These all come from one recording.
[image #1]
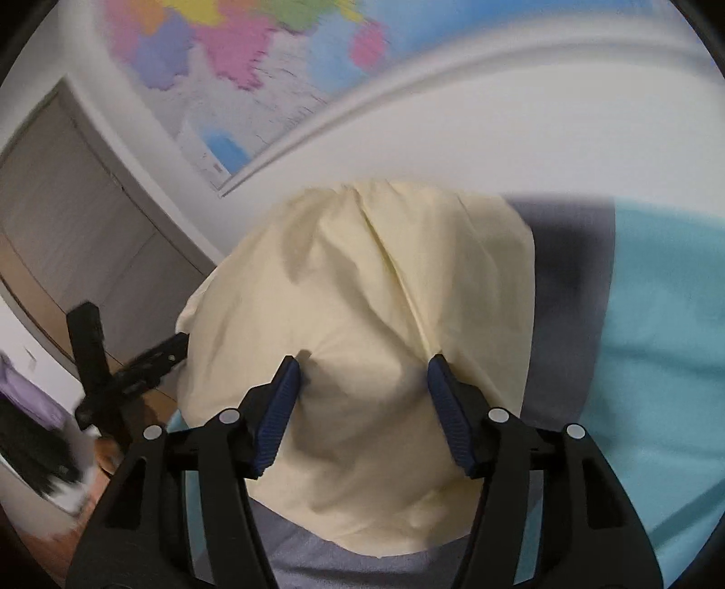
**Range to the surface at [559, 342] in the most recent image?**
About 117 mm.

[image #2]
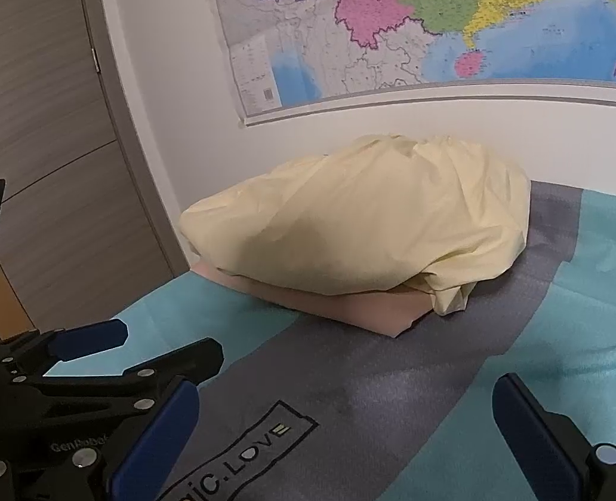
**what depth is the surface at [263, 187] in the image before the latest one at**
About 356 mm.

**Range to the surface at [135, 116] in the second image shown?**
About 1241 mm.

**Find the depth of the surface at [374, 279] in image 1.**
About 124 mm.

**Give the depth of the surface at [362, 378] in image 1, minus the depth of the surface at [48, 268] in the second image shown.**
-974 mm.

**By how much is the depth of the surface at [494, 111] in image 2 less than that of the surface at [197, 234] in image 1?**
757 mm.

